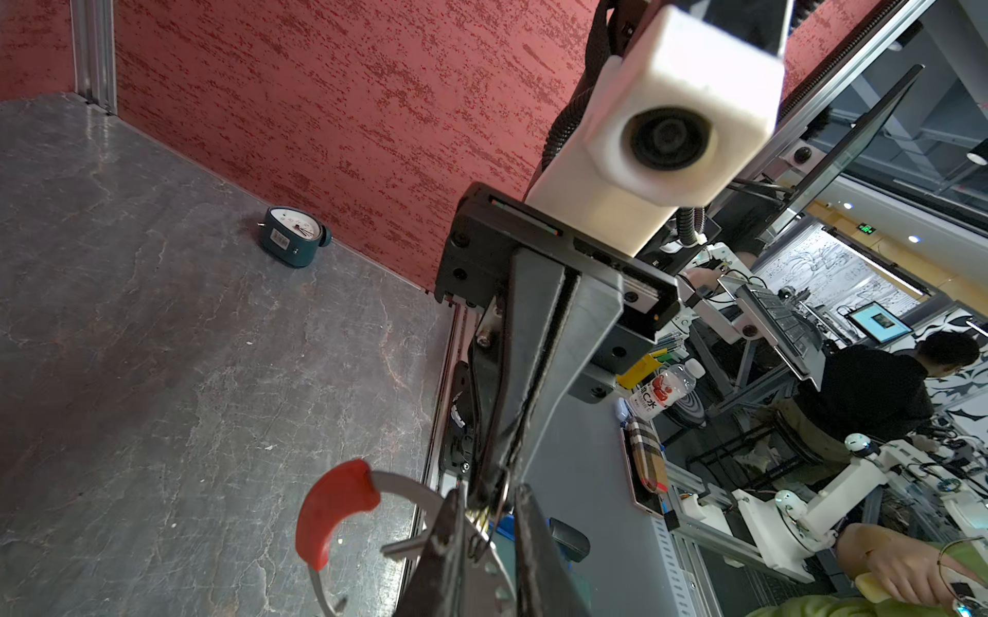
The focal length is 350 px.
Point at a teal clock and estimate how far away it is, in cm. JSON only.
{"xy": [293, 234], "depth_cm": 54.8}
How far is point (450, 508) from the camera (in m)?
0.083
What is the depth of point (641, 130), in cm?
8.5
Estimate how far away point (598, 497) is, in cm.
63.1
